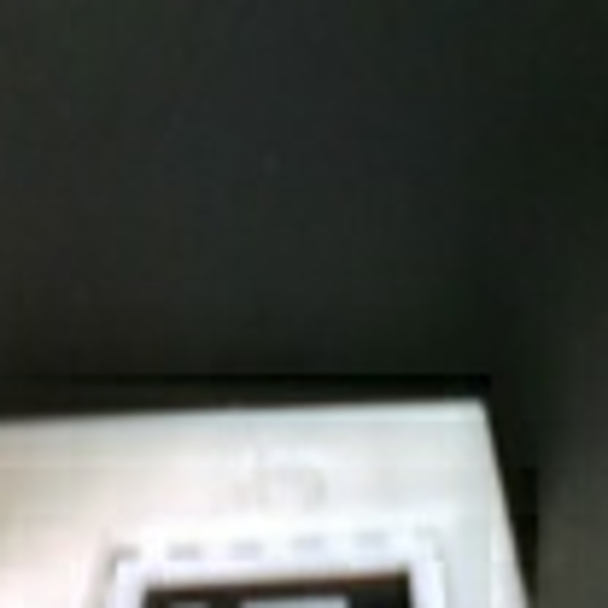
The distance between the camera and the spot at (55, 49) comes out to 85 millimeters.
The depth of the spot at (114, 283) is 89 millimeters.
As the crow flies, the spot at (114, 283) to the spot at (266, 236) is 15 millimeters.
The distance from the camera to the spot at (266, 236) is 87 millimeters.
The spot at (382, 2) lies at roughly 83 millimeters from the camera.
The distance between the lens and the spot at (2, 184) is 87 millimeters.
